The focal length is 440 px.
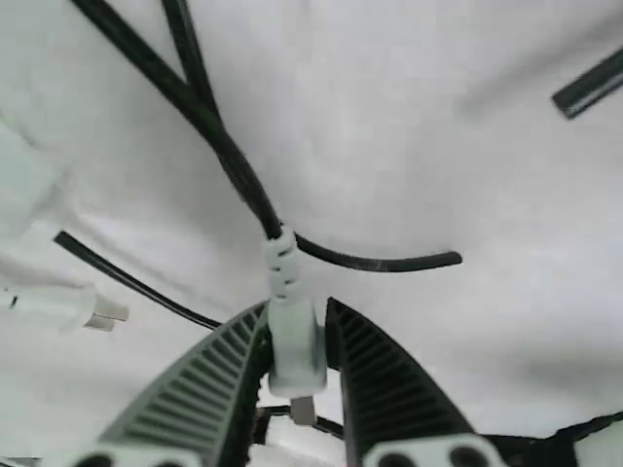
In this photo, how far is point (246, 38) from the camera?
0.111 meters

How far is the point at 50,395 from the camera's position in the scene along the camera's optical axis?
27.3 centimetres

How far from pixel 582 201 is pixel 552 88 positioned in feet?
0.134

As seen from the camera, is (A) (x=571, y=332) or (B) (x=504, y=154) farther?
(A) (x=571, y=332)

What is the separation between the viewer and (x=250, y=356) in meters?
0.102

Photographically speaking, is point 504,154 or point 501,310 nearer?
point 504,154

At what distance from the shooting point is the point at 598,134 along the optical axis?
0.384 ft

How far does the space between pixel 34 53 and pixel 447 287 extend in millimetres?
150

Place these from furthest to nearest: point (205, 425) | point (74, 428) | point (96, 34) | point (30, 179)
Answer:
point (74, 428)
point (30, 179)
point (96, 34)
point (205, 425)

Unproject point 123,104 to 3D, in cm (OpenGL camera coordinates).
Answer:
(-5.4, 3.7, -12.6)

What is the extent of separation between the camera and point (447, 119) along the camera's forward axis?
119 millimetres

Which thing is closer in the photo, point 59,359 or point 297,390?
point 297,390

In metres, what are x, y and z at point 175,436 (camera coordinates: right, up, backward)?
(-0.025, -0.036, -0.079)

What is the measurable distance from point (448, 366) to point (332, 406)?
0.073 m

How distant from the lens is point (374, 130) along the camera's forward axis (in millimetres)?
124

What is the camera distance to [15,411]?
0.995 feet

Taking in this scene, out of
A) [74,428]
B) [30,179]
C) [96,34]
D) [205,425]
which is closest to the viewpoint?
[205,425]

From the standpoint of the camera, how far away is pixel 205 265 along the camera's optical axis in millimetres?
169

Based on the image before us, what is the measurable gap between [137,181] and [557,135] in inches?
4.96

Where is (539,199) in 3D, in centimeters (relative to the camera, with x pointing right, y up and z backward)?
(6.9, 1.1, -13.3)

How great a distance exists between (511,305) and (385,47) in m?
0.111

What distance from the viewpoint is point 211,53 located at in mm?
114

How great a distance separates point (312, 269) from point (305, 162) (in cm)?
4.7
